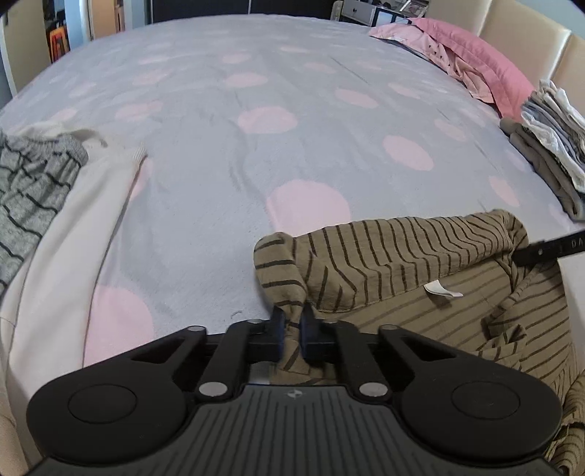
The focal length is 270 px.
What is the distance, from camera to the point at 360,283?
0.164 metres

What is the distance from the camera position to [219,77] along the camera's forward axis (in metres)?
0.373

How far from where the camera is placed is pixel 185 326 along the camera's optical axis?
0.156m

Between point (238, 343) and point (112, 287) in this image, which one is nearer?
point (238, 343)

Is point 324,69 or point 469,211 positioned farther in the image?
point 324,69

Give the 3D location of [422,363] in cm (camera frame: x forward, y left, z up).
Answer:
(6.7, -3.6, -3.4)

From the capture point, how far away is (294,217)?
8.60 inches

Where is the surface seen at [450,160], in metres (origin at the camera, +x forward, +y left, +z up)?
(0.325, -0.217, 0.118)

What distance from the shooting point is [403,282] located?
0.571 feet

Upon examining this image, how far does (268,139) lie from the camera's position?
0.277 m

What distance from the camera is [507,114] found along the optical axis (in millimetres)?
551

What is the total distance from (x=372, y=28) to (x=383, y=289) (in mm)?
1186

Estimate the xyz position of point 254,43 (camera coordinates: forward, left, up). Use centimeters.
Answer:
(53.2, 9.9, 49.2)

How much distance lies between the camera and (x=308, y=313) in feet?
0.415

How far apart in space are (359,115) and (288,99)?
101mm

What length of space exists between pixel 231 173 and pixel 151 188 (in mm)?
74

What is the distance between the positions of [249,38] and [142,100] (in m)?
0.423

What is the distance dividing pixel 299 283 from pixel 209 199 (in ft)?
0.389

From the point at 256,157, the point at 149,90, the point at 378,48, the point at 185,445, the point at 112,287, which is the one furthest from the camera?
the point at 378,48

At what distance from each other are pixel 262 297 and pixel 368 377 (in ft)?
0.388

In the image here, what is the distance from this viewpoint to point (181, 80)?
361 millimetres

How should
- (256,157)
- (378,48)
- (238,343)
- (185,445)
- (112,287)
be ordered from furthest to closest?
(378,48)
(256,157)
(112,287)
(238,343)
(185,445)
